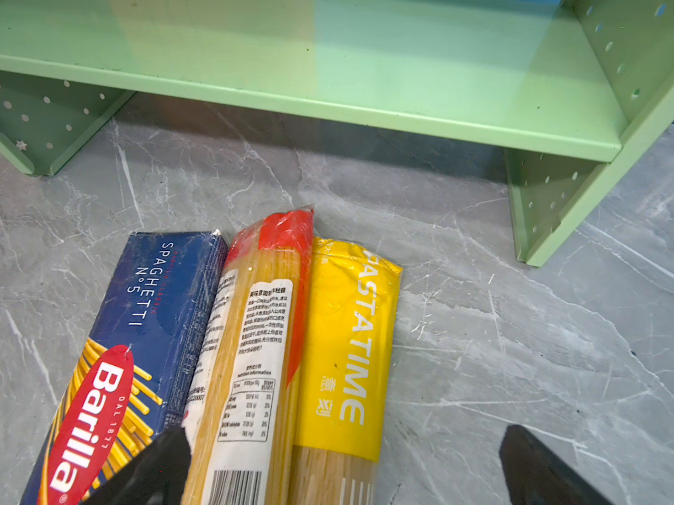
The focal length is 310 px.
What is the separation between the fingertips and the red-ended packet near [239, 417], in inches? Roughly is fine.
4
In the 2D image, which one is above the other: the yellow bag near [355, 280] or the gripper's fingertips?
the yellow bag near [355, 280]
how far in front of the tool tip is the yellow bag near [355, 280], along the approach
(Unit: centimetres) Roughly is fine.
15
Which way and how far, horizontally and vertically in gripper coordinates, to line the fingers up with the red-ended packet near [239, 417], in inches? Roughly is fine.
2 left / 2 down
